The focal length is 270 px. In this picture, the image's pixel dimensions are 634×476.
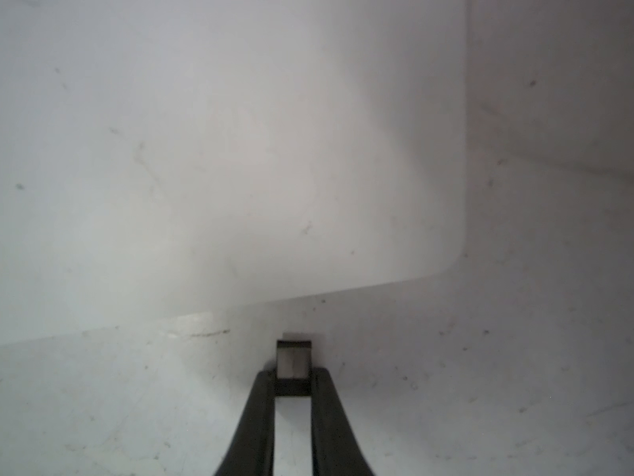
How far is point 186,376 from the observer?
0.091m

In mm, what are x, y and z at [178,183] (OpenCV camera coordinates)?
(-35, -13, 63)

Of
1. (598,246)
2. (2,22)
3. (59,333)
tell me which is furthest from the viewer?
(598,246)

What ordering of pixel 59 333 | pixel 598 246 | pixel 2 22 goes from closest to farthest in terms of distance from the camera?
pixel 2 22 → pixel 59 333 → pixel 598 246

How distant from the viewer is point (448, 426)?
0.112m

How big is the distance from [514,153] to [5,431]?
0.191 meters

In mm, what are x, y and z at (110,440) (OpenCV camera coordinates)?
(-76, 70, 92)

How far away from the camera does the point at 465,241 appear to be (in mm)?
93

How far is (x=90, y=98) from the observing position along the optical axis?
5.5 cm

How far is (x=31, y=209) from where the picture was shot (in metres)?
0.064

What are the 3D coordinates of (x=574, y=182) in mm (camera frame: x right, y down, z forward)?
(80, -16, 92)

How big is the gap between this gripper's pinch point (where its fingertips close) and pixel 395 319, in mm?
43

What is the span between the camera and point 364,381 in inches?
4.00

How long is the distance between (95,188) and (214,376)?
0.224 feet

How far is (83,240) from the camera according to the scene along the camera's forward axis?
0.063 meters

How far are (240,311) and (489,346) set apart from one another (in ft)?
0.296

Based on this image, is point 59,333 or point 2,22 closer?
point 2,22

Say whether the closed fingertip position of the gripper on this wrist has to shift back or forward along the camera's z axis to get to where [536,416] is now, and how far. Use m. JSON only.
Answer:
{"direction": "forward", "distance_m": 0.020}

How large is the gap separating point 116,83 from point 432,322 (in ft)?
0.371

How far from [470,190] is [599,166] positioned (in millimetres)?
40

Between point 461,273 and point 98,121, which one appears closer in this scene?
point 98,121

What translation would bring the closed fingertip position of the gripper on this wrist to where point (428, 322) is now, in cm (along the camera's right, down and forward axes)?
(4.8, -2.1, 0.3)

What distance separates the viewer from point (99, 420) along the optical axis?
0.089 meters

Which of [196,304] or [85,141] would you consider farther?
[196,304]

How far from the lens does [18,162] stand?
0.199ft

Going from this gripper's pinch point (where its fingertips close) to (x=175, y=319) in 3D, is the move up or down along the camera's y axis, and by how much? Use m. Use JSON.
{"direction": "up", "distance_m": 0.024}

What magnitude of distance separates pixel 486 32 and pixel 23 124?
0.124 metres
